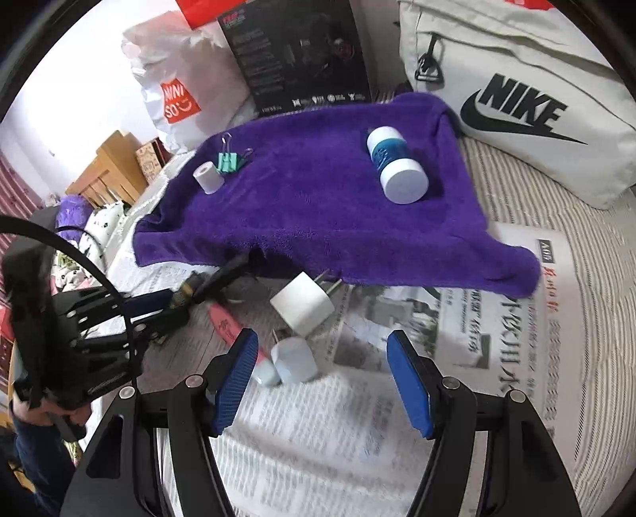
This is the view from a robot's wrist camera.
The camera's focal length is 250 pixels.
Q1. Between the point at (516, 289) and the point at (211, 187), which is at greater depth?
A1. That's the point at (211, 187).

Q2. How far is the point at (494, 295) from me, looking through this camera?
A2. Depth: 13.2 centimeters.

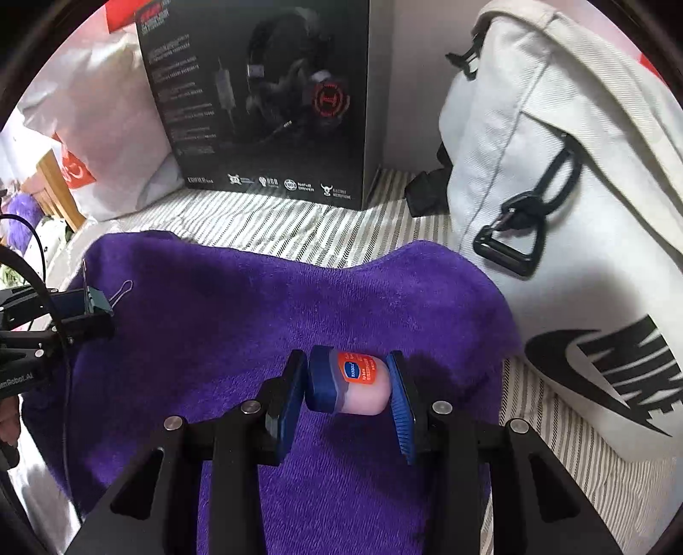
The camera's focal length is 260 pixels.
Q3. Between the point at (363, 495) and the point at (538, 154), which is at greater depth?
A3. That's the point at (363, 495).

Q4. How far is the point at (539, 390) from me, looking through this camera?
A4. Depth: 13.1 centimeters.

